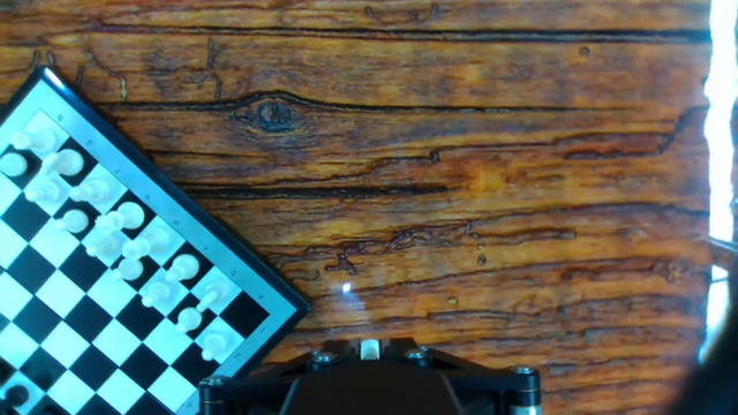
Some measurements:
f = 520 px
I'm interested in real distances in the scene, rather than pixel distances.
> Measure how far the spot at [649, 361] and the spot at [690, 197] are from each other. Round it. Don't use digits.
eleven centimetres
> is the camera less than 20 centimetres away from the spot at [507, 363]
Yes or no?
no
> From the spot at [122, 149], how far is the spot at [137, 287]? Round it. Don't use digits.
eight centimetres
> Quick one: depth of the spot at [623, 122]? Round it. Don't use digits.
thirty-two centimetres
